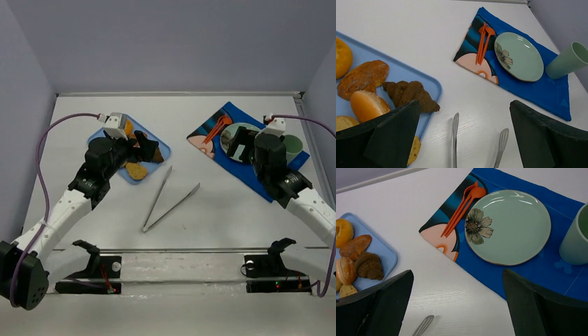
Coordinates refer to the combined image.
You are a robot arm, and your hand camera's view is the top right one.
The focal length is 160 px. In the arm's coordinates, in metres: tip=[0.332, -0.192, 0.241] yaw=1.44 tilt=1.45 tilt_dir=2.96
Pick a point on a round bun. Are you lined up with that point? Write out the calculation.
Round bun: at (367, 105)
Going straight down, the gripper lands at: (425, 148)
Offset right in the image: about -0.113 m
Offset up in the image: about 0.052 m
Image right, in the arm's axes = (cos(yaw), sin(yaw)) = (cos(1.44), sin(1.44)) = (0.130, 0.991)
Image up, in the arm's axes = (-sin(yaw), cos(yaw)) = (-0.991, 0.130)
Move = offset right * image right + offset up * image up = -0.113 * (0.130, 0.991) + 0.052 * (-0.991, 0.130) = (-0.066, -0.105) m
Target = tip + move = (0.332, -0.192) + (-0.066, -0.105) = (0.266, -0.297) m
Length of the move = sqrt((-0.066)^2 + (-0.105)^2) = 0.124 m
Lined up (within 0.02 m)? 0.124 >= 0.02, so no
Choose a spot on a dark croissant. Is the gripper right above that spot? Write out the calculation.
Dark croissant: at (411, 93)
Going straight down, the gripper lands at: (425, 148)
Offset right in the image: about -0.047 m
Offset up in the image: about 0.087 m
Image right, in the arm's axes = (cos(yaw), sin(yaw)) = (cos(1.44), sin(1.44)) = (0.130, 0.991)
Image up, in the arm's axes = (-sin(yaw), cos(yaw)) = (-0.991, 0.130)
Move = offset right * image right + offset up * image up = -0.047 * (0.130, 0.991) + 0.087 * (-0.991, 0.130) = (-0.092, -0.035) m
Target = tip + move = (0.332, -0.192) + (-0.092, -0.035) = (0.240, -0.227) m
Length of the move = sqrt((-0.092)^2 + (-0.035)^2) = 0.098 m
Lined up (within 0.02 m)? 0.098 >= 0.02, so no
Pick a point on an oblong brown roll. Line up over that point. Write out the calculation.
Oblong brown roll: at (362, 78)
Going straight down, the gripper lands at: (425, 148)
Offset right in the image: about -0.141 m
Offset up in the image: about 0.112 m
Image right, in the arm's axes = (cos(yaw), sin(yaw)) = (cos(1.44), sin(1.44)) = (0.130, 0.991)
Image up, in the arm's axes = (-sin(yaw), cos(yaw)) = (-0.991, 0.130)
Move = offset right * image right + offset up * image up = -0.141 * (0.130, 0.991) + 0.112 * (-0.991, 0.130) = (-0.129, -0.125) m
Target = tip + move = (0.332, -0.192) + (-0.129, -0.125) = (0.203, -0.317) m
Length of the move = sqrt((-0.129)^2 + (-0.125)^2) = 0.180 m
Already lined up (within 0.02 m)? 0.180 >= 0.02, so no
